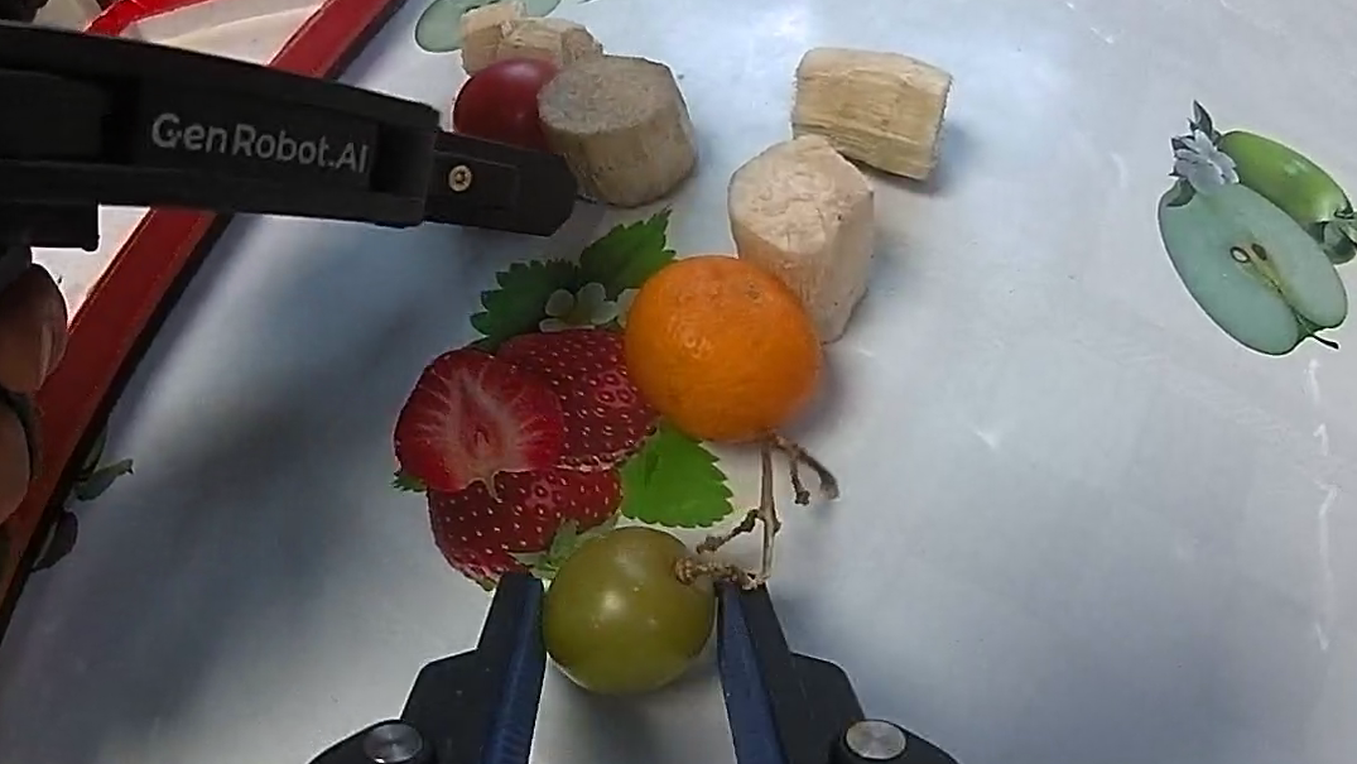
Would a camera move just long enough to touch the green fruit located at x=629, y=623 be too short to touch the tomato located at x=506, y=99?
Answer: Yes
In a depth map coloured red for near and blue for far, would the green fruit located at x=629, y=623 be redder than the round chunk?
Answer: Yes
